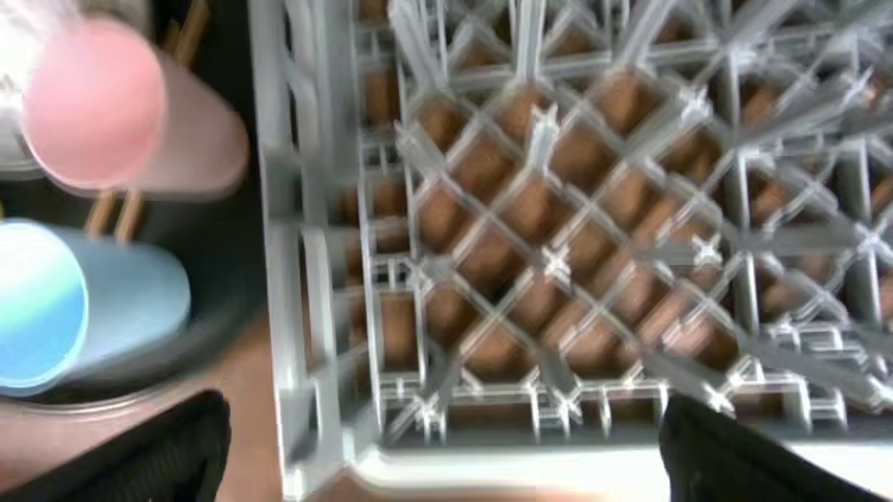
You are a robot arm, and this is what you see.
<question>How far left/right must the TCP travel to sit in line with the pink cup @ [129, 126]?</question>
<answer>left by 16.4 centimetres</answer>
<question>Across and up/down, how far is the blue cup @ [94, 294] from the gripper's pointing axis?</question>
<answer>left by 16.2 centimetres; down by 3.4 centimetres</answer>
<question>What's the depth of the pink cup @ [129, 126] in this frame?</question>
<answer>approx. 23.3 centimetres</answer>
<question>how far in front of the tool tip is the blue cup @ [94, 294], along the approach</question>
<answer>approx. 10.8 centimetres</answer>
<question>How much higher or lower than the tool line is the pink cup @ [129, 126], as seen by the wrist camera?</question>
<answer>up by 3.3 centimetres</answer>
